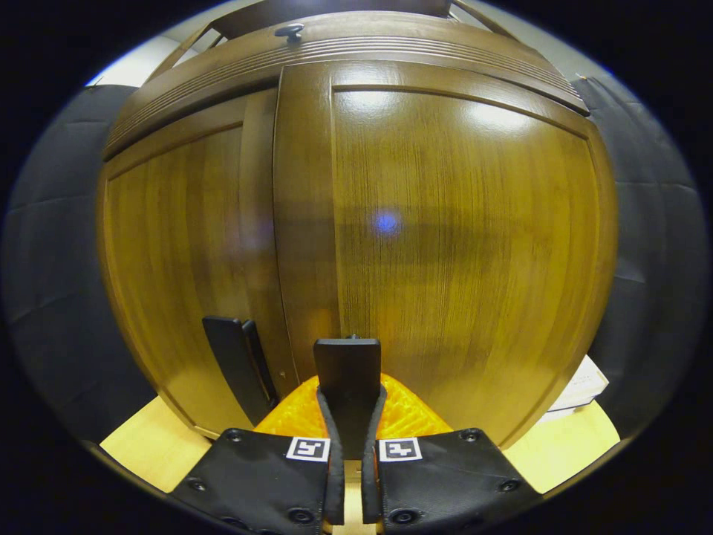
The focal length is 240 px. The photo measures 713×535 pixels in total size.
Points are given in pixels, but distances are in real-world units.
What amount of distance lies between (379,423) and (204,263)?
0.171 m

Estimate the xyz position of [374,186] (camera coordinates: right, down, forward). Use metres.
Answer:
(0.011, -0.056, 0.139)

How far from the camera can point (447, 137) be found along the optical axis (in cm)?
12.4

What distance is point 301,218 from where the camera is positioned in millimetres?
145

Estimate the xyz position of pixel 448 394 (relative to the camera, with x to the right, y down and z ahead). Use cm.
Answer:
(8.2, 12.7, 17.3)

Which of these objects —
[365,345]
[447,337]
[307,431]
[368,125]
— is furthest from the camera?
[447,337]

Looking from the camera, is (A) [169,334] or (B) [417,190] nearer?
(B) [417,190]

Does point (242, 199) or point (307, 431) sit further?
point (242, 199)

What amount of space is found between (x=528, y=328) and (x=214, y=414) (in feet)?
1.247

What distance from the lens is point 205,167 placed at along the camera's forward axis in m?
0.141

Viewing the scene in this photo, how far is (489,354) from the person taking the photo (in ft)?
0.528

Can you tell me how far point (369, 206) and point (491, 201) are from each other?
0.265 ft

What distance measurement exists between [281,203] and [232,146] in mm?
68

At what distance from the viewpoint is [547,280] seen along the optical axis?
0.141 metres

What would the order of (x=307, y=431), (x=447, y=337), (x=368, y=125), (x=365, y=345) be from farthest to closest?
(x=447, y=337)
(x=368, y=125)
(x=365, y=345)
(x=307, y=431)

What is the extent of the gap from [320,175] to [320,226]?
1.44 inches

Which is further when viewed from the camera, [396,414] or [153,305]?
[153,305]

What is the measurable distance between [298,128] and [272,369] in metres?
0.209

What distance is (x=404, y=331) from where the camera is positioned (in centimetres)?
16.1

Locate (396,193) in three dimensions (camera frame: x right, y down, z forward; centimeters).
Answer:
(2.5, -5.1, 13.9)

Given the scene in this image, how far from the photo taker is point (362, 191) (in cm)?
14.0

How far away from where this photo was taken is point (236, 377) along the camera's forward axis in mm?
150

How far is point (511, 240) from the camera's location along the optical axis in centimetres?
13.8
